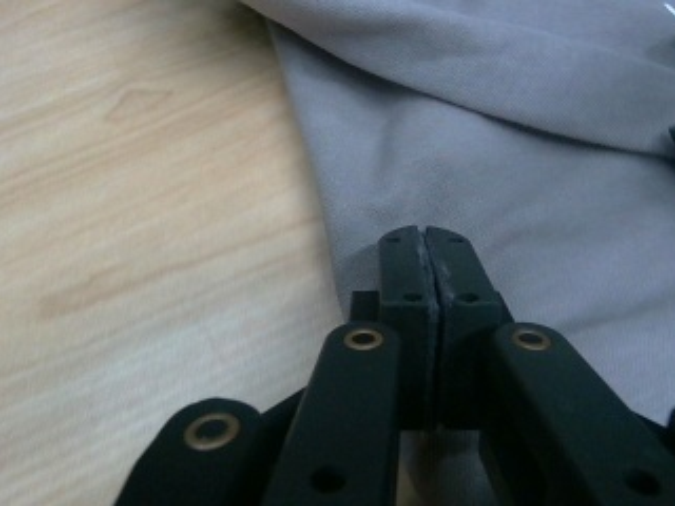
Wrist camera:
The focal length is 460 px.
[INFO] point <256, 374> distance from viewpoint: 0.109 m
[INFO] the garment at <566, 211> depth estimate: 0.109 m
